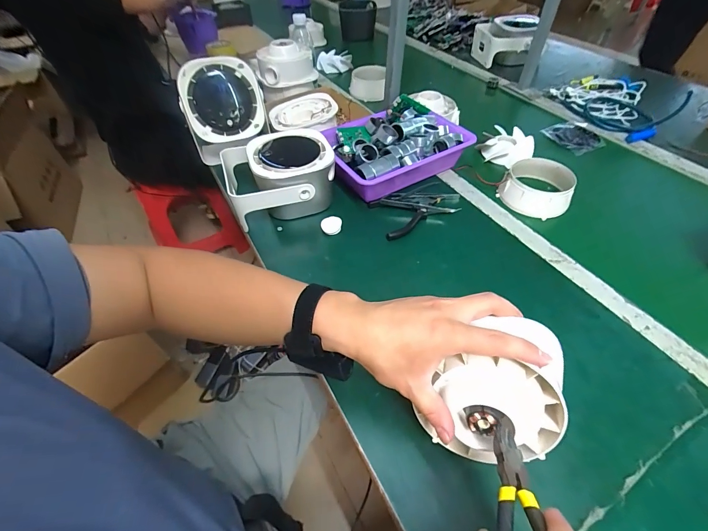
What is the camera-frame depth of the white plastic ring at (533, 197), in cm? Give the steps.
Edge pixels: (504, 178), (571, 200)
Physical size across the line of sight ≈ 13.3 cm
Size in pixels = sqrt((571 - 504)^2 + (200 - 178)^2) = 71 px
Focal length ≈ 330 px
Distance from the camera = focal length * physical size / size in pixels = 330 * 13.3 / 71 = 61.8 cm
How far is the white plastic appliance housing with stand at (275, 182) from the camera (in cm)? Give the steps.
Edge pixels: (226, 191), (335, 162)
Physical size across the line of sight ≈ 20.2 cm
Size in pixels = sqrt((335 - 226)^2 + (191 - 162)^2) = 113 px
Distance from the camera = focal length * physical size / size in pixels = 330 * 20.2 / 113 = 59.0 cm
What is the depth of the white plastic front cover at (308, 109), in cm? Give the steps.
Edge pixels: (268, 113), (338, 109)
Physical size across the line of sight ≈ 14.7 cm
Size in pixels = sqrt((338 - 268)^2 + (113 - 109)^2) = 70 px
Distance from the camera = focal length * physical size / size in pixels = 330 * 14.7 / 70 = 69.3 cm
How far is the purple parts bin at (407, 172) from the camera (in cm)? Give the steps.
Edge pixels: (336, 174), (468, 130)
Physical size across the line of sight ≈ 28.1 cm
Size in pixels = sqrt((468 - 336)^2 + (174 - 130)^2) = 139 px
Distance from the camera = focal length * physical size / size in pixels = 330 * 28.1 / 139 = 66.7 cm
